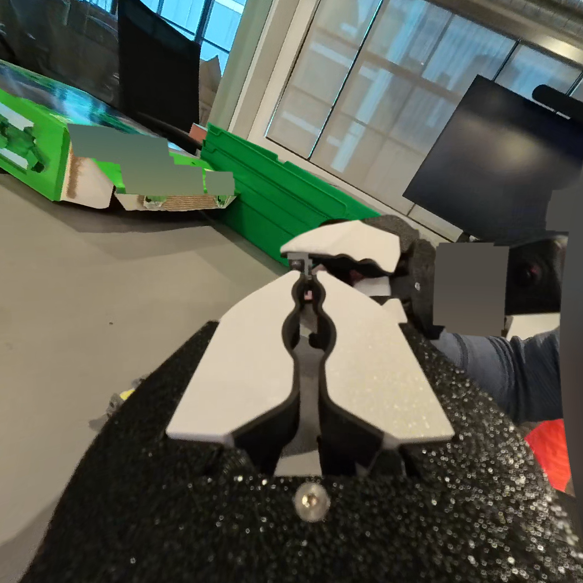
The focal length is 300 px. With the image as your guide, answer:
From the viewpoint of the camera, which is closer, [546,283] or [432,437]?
[432,437]

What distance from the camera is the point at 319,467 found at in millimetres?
191

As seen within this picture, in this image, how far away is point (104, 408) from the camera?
0.545ft

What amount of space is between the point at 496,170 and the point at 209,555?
280.7cm

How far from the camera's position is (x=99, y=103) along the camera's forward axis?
19.30 inches

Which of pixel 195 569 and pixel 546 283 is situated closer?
pixel 195 569

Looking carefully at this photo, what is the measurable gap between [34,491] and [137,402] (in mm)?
102

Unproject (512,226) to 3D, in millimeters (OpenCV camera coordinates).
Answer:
(1717, -511, 2203)

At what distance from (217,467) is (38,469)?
0.125m

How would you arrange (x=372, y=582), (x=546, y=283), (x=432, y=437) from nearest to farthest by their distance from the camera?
(x=372, y=582), (x=432, y=437), (x=546, y=283)

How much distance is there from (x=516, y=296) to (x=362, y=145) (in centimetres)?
410.7

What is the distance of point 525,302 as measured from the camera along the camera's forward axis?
173 mm

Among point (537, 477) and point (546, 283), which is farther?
point (546, 283)

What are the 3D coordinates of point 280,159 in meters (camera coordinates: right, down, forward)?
(-0.128, -1.818, 4.094)

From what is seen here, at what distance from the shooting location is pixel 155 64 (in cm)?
112.6

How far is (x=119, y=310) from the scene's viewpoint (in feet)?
0.765

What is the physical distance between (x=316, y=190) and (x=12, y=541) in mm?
403

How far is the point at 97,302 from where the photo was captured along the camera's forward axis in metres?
0.231

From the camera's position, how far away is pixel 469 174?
223.7 cm

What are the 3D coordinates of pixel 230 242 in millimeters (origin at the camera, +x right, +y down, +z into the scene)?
(-89, -76, 456)

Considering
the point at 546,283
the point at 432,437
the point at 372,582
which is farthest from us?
the point at 546,283

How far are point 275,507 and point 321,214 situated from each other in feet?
1.304

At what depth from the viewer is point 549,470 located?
90.0cm
